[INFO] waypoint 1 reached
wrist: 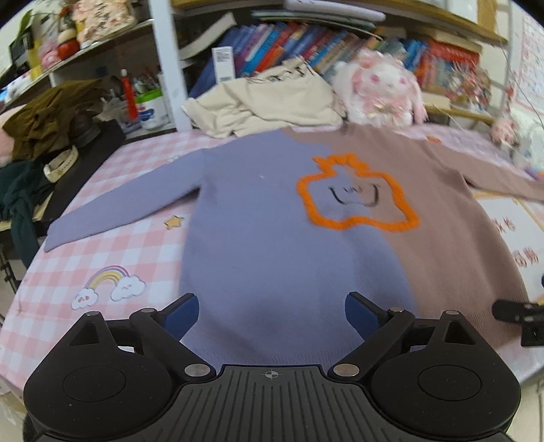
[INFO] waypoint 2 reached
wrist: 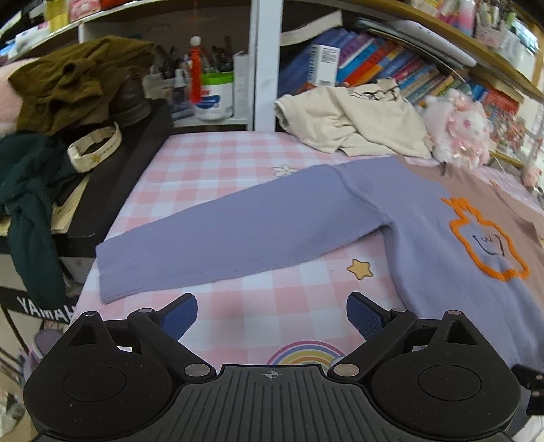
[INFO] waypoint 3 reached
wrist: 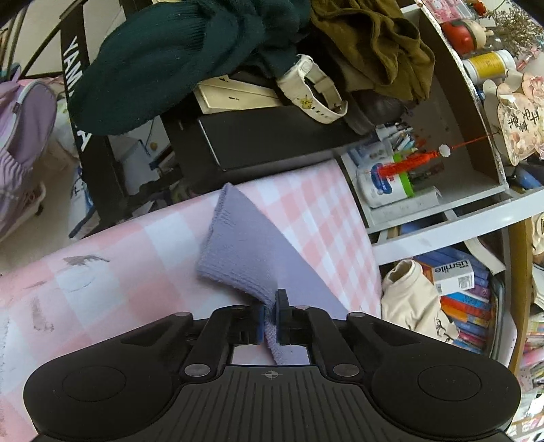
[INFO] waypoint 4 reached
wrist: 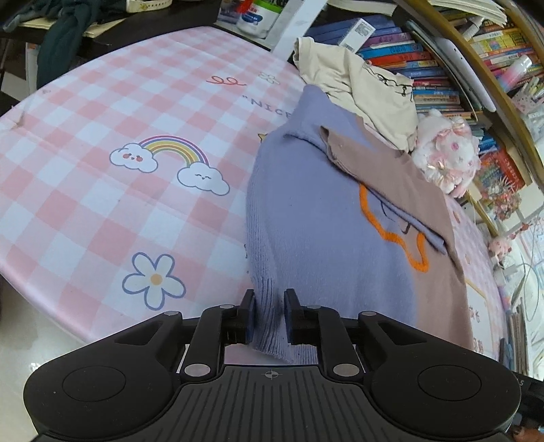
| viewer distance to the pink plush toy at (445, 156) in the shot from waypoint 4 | 46.3 cm |
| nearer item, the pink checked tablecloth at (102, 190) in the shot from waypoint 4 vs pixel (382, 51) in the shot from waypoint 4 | the pink checked tablecloth at (102, 190) in the shot from waypoint 4 |
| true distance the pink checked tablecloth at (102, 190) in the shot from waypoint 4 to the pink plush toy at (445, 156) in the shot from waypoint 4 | 62.1 cm |
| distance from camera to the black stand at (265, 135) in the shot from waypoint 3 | 19.8 cm |
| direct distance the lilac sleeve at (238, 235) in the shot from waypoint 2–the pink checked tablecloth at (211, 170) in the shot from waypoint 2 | 14.2 cm |
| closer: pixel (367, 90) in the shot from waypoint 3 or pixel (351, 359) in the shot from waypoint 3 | pixel (351, 359) in the shot from waypoint 3 |
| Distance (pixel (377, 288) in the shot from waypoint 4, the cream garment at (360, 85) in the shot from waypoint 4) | 44.4 cm |
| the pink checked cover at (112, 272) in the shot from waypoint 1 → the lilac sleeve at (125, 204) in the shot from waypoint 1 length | 12.9 cm |
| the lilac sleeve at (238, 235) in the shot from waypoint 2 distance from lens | 24.9 cm |
